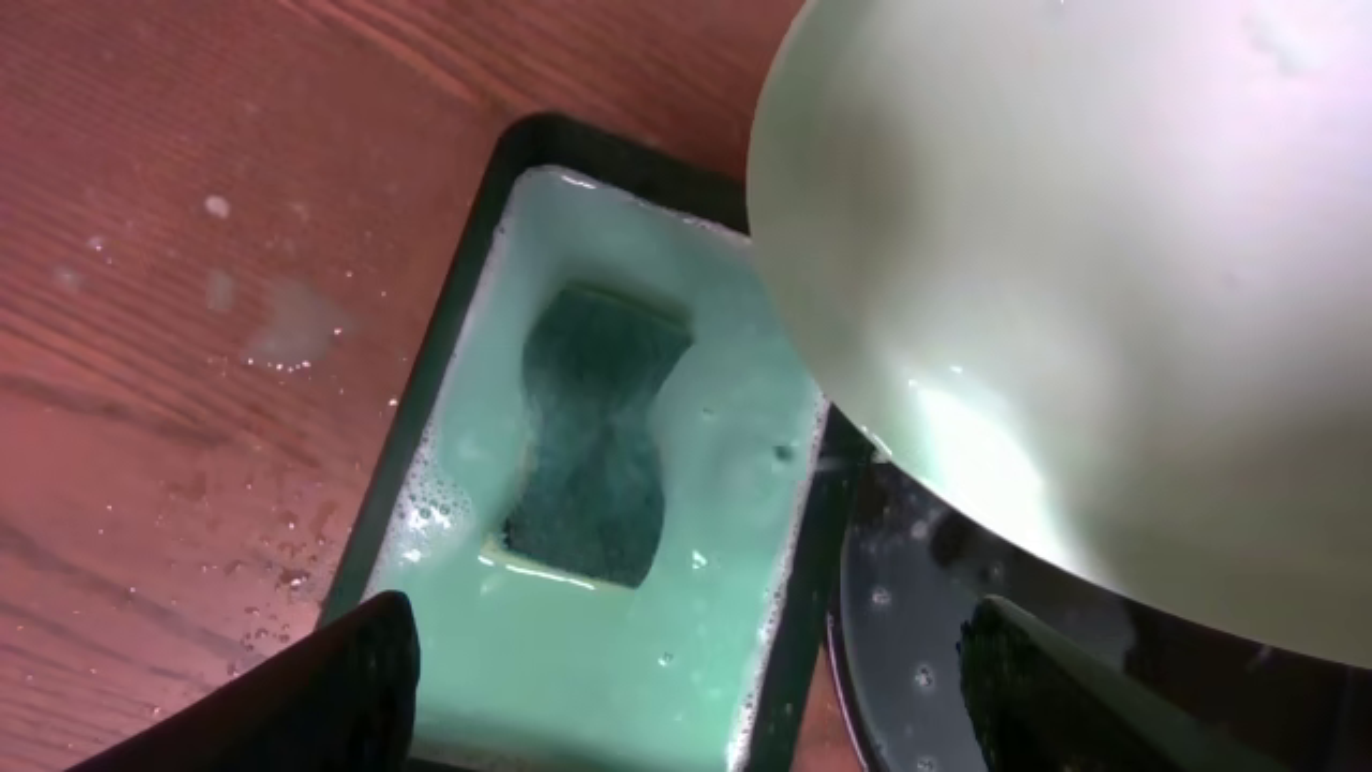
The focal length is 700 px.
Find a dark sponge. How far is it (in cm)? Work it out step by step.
Location: (601, 440)
Edges: (570, 573), (616, 293)
Apparent size = sqrt((616 - 570)^2 + (573 - 293)^2) = 284 px
Actual size: about 12.3 cm
Depth = focal length * actual size / apparent size = 700 * 12.3 / 284 = 30.3 cm
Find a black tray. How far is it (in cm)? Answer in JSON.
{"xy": [944, 676], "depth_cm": 33.2}
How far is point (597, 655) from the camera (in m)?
0.29
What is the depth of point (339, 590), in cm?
27.6
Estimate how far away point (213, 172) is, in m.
0.29
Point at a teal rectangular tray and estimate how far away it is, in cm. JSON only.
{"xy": [453, 320], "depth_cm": 29.8}
